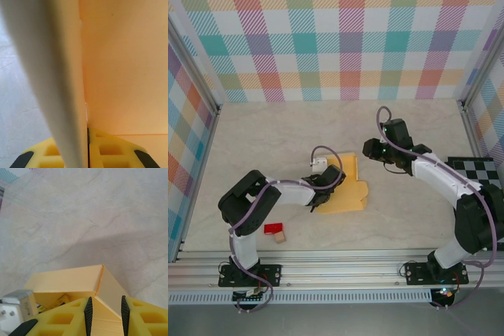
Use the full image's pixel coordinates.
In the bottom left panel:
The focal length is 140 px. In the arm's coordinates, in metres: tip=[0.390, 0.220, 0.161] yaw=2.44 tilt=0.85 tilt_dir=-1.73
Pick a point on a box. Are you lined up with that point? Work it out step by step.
Box: pixel (71, 282)
Where the gripper would land if lowered straight down: (154, 293)
Offset right in the picture ≈ -0.082 m
Offset up in the picture ≈ 0.018 m
Picture right, in the arm's axes = (cos(yaw), sin(yaw)) = (cos(2.44), sin(2.44)) = (-0.764, 0.645)
Picture up, in the arm's axes = (-sin(yaw), cos(yaw)) = (-0.645, -0.764)
Move = offset right · picture right + offset up · picture up = -0.082 · (-0.764, 0.645) + 0.018 · (-0.645, -0.764) = (0.051, -0.067) m
Target = tip + move = (0.390, 0.220) + (0.051, -0.067) = (0.441, 0.153) m
Length of the move = √(0.051² + (-0.067)²) = 0.084 m
Lined up (within 0.02 m)? 0.084 ≥ 0.02, so no
